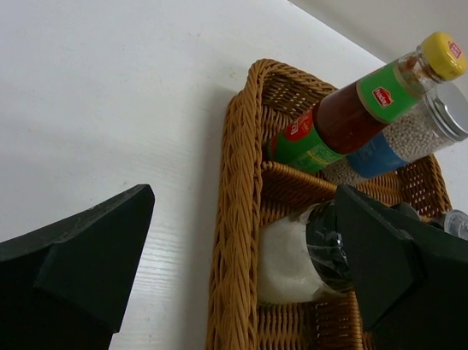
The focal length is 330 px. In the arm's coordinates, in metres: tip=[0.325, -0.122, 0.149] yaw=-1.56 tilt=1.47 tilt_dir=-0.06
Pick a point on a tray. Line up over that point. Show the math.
Tray: pixel (268, 333)
Where the gripper would land: (143, 259)
Error right in the image ≈ 0.106 m
Error up in the image ≈ -0.045 m
Image right, in the arm's axes = (cos(yaw), sin(yaw)) = (cos(-1.56), sin(-1.56)) = (0.011, -1.000)
Image up, in the arm's axes = (-sin(yaw), cos(yaw)) = (1.000, 0.011)
Move = error right * image right + error up * image up = 0.106 * (0.011, -1.000) + (-0.045) * (1.000, 0.011) = (-0.044, -0.106) m
Target = tip + move = (0.325, -0.122) + (-0.044, -0.106) = (0.281, -0.228) m
Length of the move = sqrt((-0.044)^2 + (-0.106)^2) = 0.115 m
Lined up before the move (within 0.02 m)? 0.115 >= 0.02, so no
